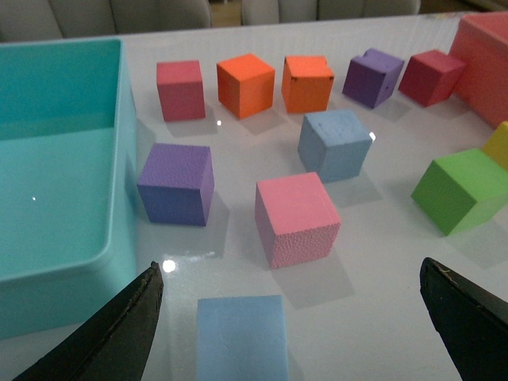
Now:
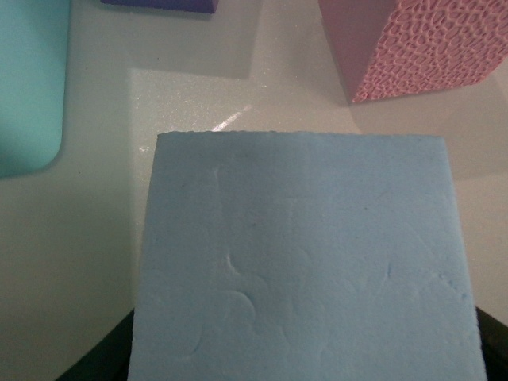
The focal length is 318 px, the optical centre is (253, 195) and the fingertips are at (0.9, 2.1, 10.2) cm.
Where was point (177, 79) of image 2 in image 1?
[188, 259]
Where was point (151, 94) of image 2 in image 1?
[175, 268]
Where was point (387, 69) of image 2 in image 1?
[282, 257]
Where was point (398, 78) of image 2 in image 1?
[287, 259]
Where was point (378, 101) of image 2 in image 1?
[283, 267]
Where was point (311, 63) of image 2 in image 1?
[252, 248]
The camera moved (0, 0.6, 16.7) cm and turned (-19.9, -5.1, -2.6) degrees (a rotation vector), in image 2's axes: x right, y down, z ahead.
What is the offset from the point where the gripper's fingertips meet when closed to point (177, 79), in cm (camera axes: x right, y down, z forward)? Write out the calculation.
Match in image 1: (188, 259)
Lens distortion: small
Without the rotation = (188, 259) rotated by (19.9, 5.1, 2.6) degrees = (217, 145)
Parallax in y = 145 - 79 = 66 px
Pixels from centre = 145 - 195 = -50 px
Depth = (focal length * move down - pixels from centre * move ahead) / parallax = (318 * 0.6 - (-50) * 16.7) / 66 = (190.8 - (-835)) / 66 = 1025.8 / 66 = 15.5 cm
Right of the camera = (x - centre x) * depth / focal length = (177 - 253) * 15.5 / 318 = -3.7 cm
Down from the camera = (y - centre y) * depth / focal length = (79 - 195) * 15.5 / 318 = -5.7 cm
Offset = (right, down, depth) - fingertips = (-3.7, -5.7, 15.5) - (0.9, 2.1, 10.2) = (-4.6, -7.8, 5.3) cm
Would the fingertips close on that exact spot? no
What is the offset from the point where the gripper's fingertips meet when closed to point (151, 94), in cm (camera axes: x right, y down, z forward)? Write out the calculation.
Match in image 1: (175, 268)
Lens distortion: small
Without the rotation = (175, 268) rotated by (19.9, 5.1, 2.6) degrees = (205, 153)
Parallax in y = 153 - 94 = 59 px
Pixels from centre = 153 - 195 = -42 px
Depth = (focal length * move down - pixels from centre * move ahead) / parallax = (318 * 0.6 - (-42) * 16.7) / 59 = (190.8 - (-701.4)) / 59 = 892.2 / 59 = 15.1 cm
Right of the camera = (x - centre x) * depth / focal length = (151 - 253) * 15.1 / 318 = -4.8 cm
Down from the camera = (y - centre y) * depth / focal length = (94 - 195) * 15.1 / 318 = -4.8 cm
Offset = (right, down, depth) - fingertips = (-4.8, -4.8, 15.1) - (0.9, 2.1, 10.2) = (-5.7, -6.9, 4.9) cm
Would the fingertips close on that exact spot? no
